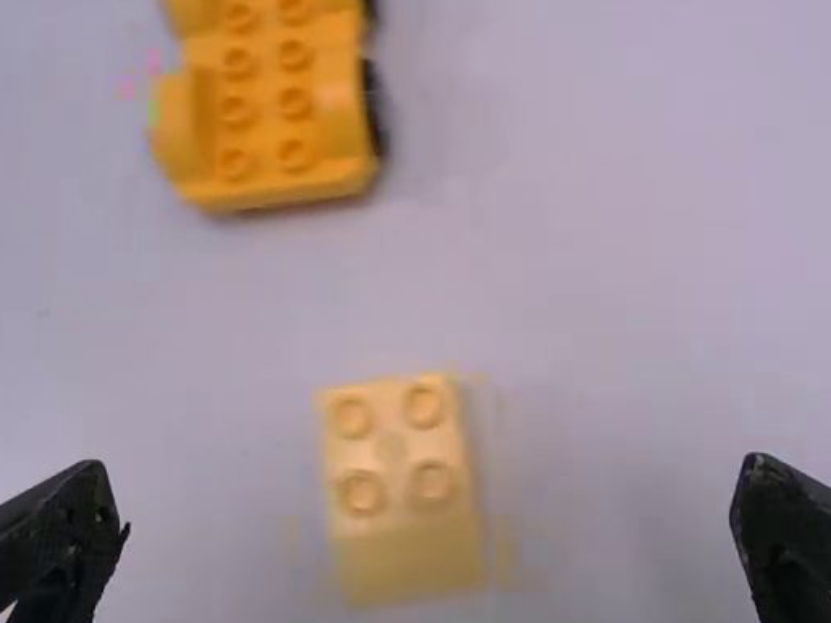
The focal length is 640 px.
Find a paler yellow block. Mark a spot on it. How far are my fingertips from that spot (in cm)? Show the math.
Where the fingertips would meet: at (425, 495), depth: about 9.5 cm
Paler yellow block: at (403, 515), depth: about 13.2 cm
Forward = object depth - fingertip depth = 13.2 - 9.5 = 3.7 cm
Right of the fingertips: about -0.4 cm
Down from the fingertips: about 1.8 cm
Distance = sqrt(forward^2 + right^2 + down^2) = sqrt(3.7^2 + (-0.4)^2 + 1.8^2) = 4.1 cm
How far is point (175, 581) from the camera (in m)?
0.151
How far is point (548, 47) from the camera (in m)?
0.192
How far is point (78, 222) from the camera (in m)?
0.190
